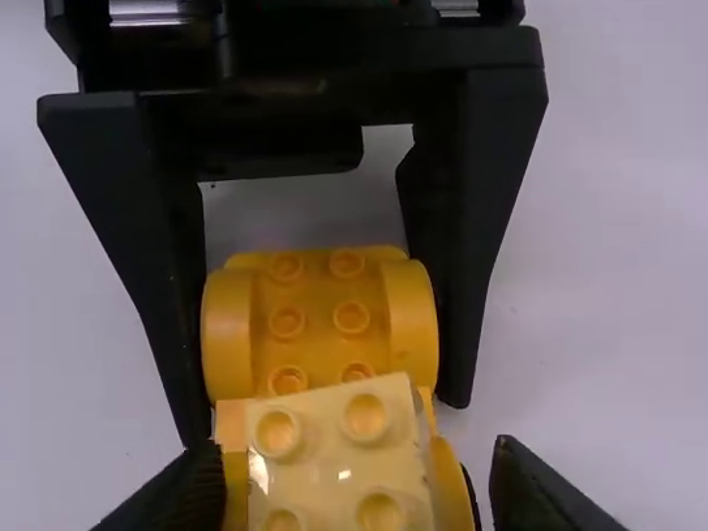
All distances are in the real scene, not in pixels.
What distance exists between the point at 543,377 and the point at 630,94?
0.136 metres

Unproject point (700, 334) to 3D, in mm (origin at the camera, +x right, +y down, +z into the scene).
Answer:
(105, 21, 153)

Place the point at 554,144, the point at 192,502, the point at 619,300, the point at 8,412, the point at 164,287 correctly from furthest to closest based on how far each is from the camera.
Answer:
the point at 554,144 → the point at 619,300 → the point at 8,412 → the point at 164,287 → the point at 192,502

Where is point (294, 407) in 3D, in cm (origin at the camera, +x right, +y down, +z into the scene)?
(-1.1, 2.6, 9.2)

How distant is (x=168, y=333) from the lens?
0.358 feet

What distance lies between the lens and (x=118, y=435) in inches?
5.27

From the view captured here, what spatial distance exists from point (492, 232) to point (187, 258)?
6.9 centimetres

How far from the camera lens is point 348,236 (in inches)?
6.69

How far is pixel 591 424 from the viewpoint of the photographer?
138 mm

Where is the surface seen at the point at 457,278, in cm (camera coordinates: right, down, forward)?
(2.4, 0.3, 11.9)

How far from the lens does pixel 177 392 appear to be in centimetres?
11.2

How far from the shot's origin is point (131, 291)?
105mm

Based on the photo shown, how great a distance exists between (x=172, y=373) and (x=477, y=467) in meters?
0.080

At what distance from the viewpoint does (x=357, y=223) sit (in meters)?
0.173

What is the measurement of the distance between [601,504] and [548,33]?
19.7 centimetres

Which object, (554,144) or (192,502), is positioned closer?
(192,502)

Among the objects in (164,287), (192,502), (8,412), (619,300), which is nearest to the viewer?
(192,502)

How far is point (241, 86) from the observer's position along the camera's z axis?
103mm

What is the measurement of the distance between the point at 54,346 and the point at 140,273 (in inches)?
2.52

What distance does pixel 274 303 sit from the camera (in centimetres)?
12.6

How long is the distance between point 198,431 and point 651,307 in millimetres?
137

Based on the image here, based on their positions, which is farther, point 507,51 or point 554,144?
point 554,144

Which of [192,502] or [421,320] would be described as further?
[421,320]
